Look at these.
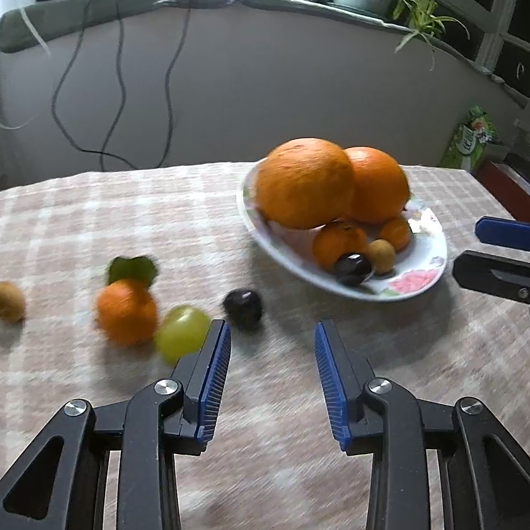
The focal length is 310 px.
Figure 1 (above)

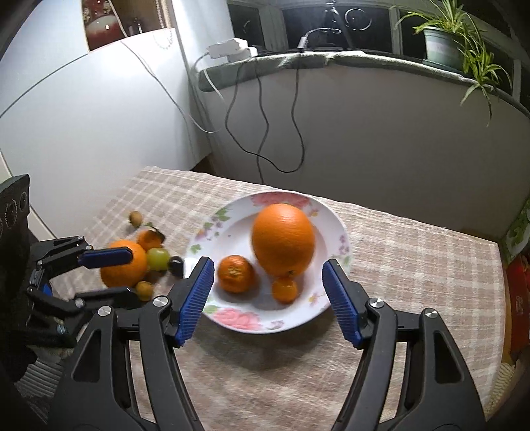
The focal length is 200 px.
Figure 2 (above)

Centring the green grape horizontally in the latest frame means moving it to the right.
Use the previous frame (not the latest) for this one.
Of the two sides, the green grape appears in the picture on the left.
